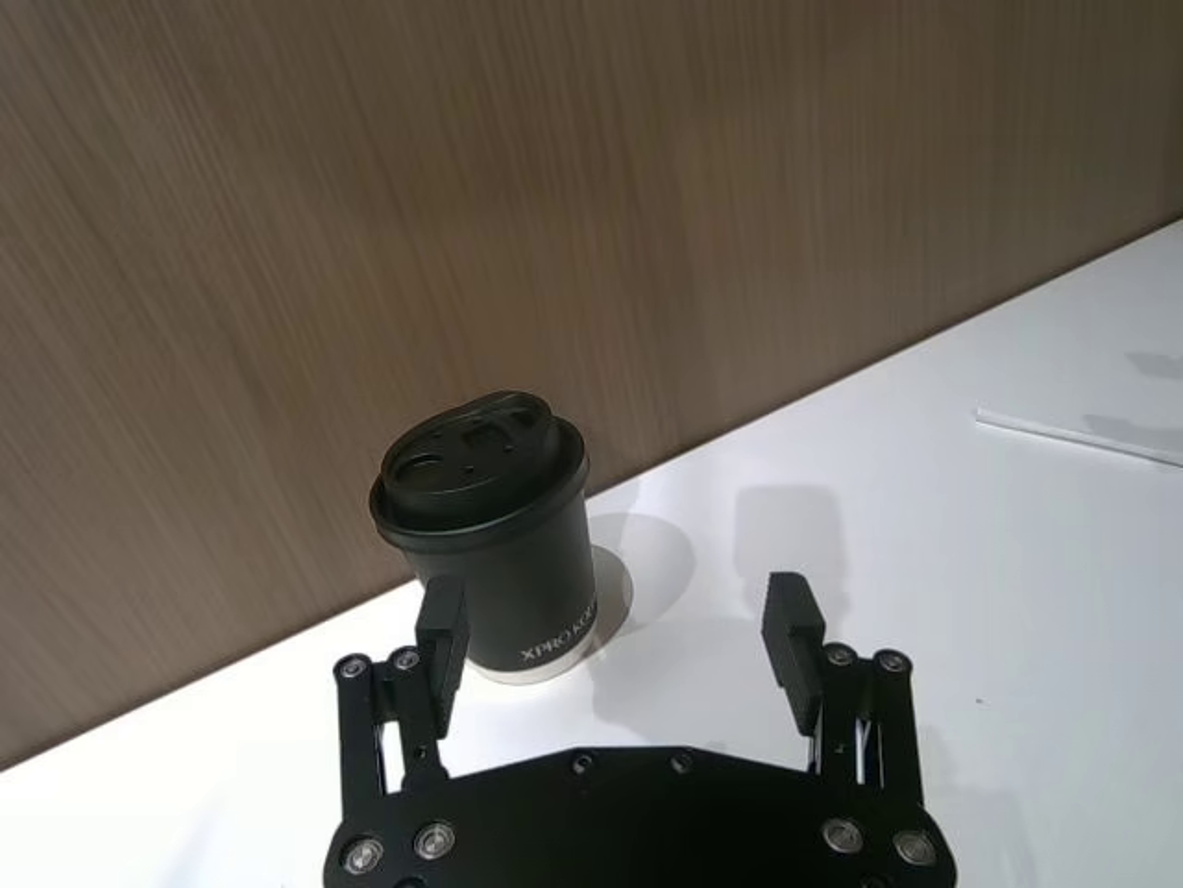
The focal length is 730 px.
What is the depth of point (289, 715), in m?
0.33
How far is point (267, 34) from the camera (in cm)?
28.1
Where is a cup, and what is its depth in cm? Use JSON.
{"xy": [490, 537], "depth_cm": 26.1}
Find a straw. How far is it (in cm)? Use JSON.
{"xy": [1082, 435], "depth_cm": 38.1}
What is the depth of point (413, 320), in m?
0.35
